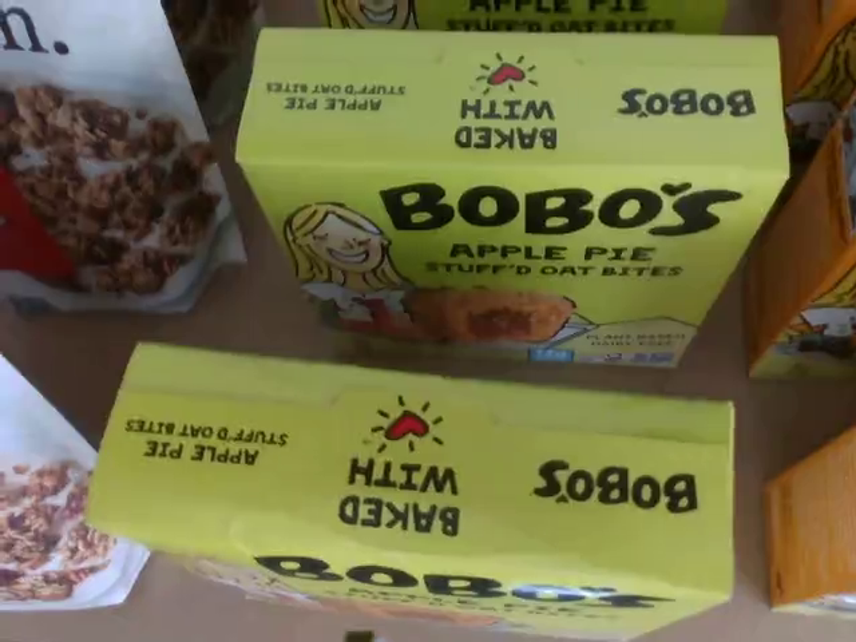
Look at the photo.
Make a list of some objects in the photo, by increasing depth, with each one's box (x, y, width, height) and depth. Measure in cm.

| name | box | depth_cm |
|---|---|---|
| green snack box | [237, 29, 551, 337] | 23.6 |
| granola bag | [0, 356, 148, 255] | 28.2 |
| orange snack box | [765, 428, 91, 190] | 28.3 |
| orange snack box | [745, 110, 111, 267] | 29.4 |
| orange snack box | [778, 0, 78, 160] | 29.4 |
| granola bag | [0, 0, 245, 312] | 30.4 |
| granola bag | [162, 0, 100, 127] | 38.9 |

